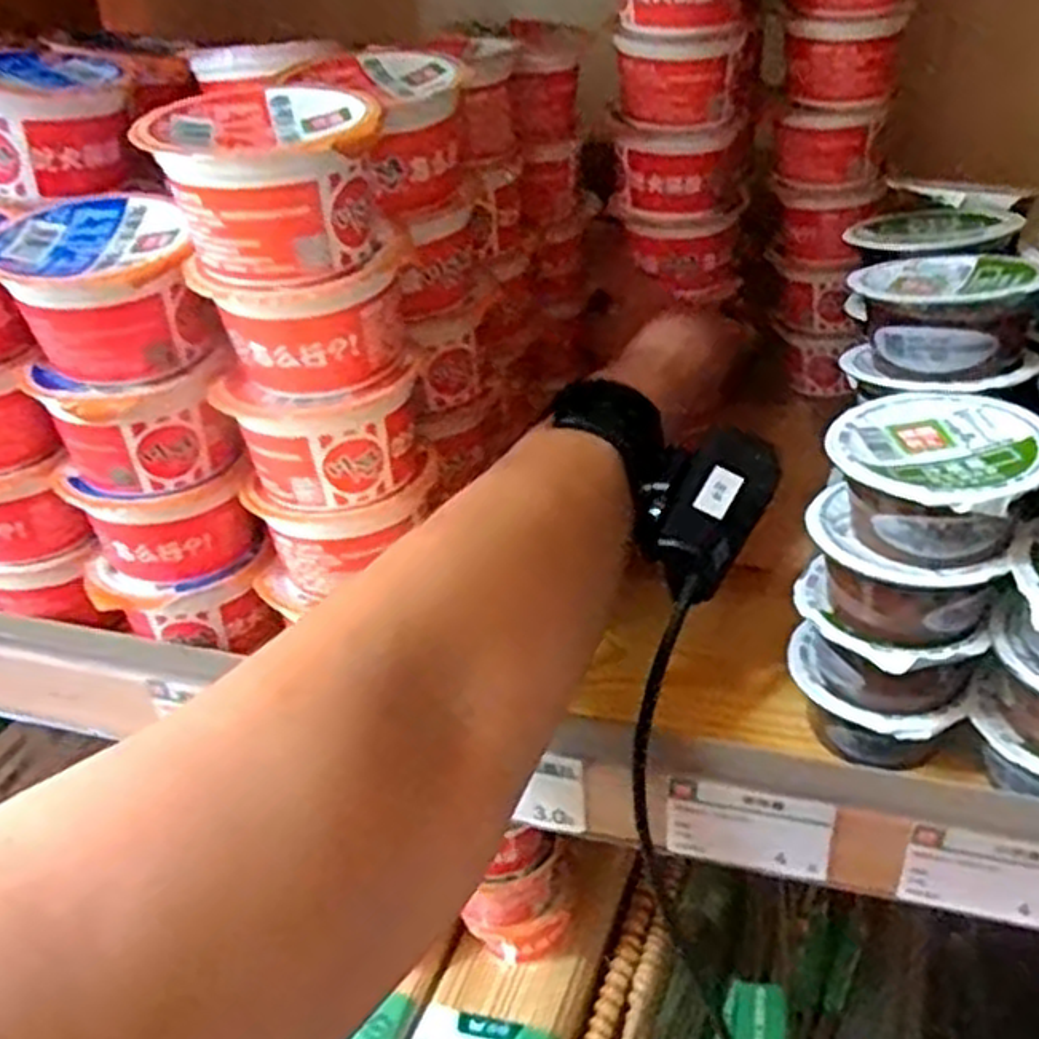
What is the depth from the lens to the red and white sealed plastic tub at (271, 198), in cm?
32.7
